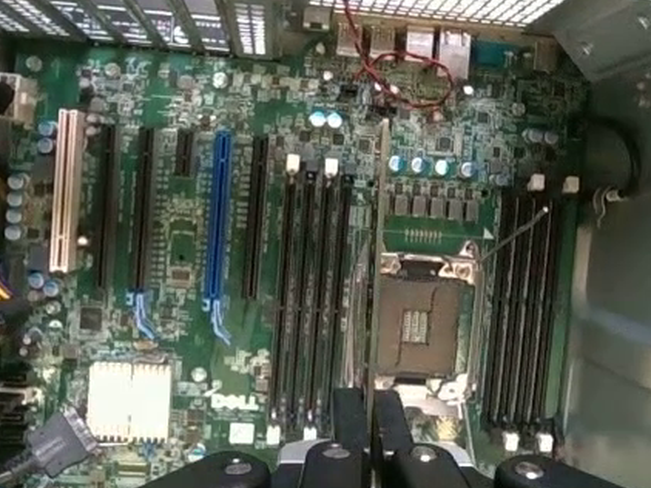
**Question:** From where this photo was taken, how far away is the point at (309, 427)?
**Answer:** The depth is 34.9 cm.

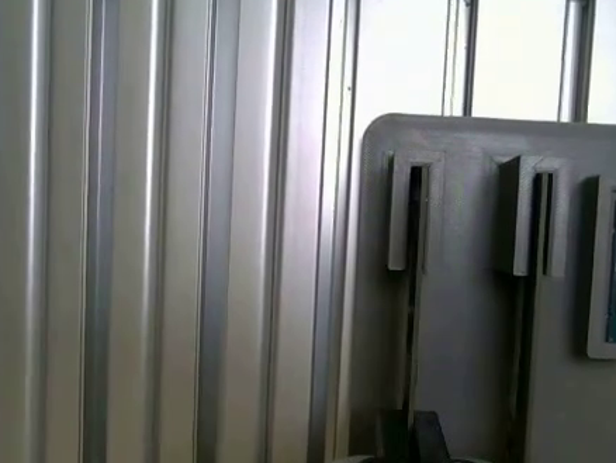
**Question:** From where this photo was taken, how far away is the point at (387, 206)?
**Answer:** The depth is 18.2 cm.

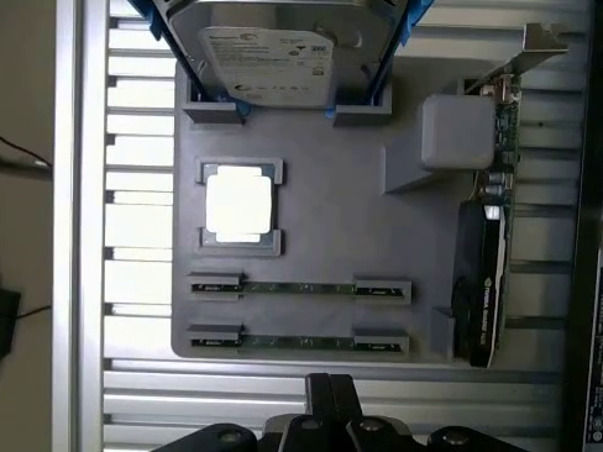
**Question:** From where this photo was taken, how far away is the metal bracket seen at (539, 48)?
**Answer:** The depth is 21.3 cm.

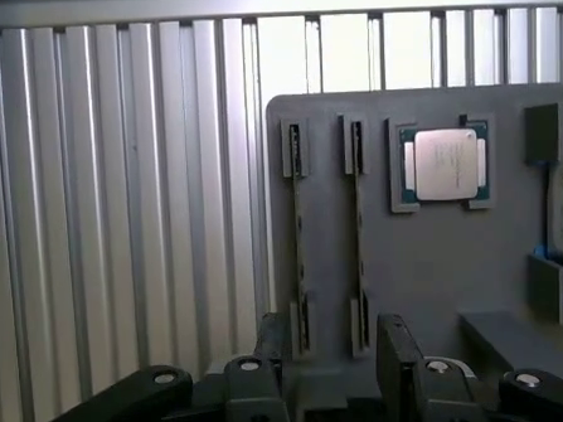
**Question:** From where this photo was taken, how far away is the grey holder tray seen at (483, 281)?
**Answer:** The depth is 31.5 cm.

